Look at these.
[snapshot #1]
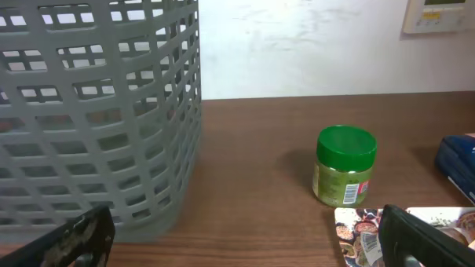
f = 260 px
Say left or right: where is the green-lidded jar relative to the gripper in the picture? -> Right.
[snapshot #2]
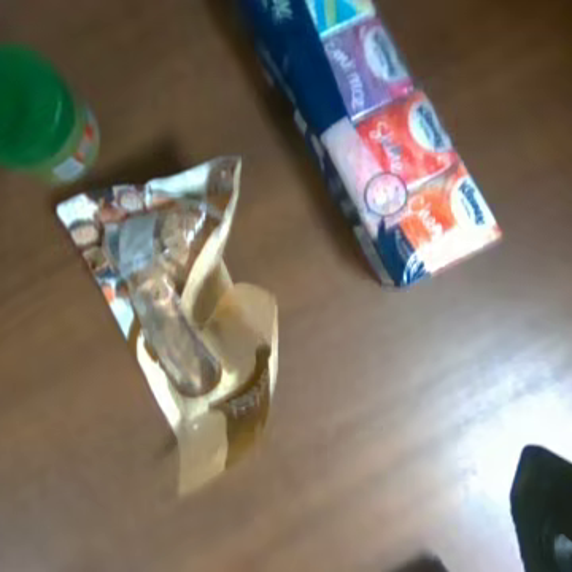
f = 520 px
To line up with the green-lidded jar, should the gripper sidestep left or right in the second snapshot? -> Left.
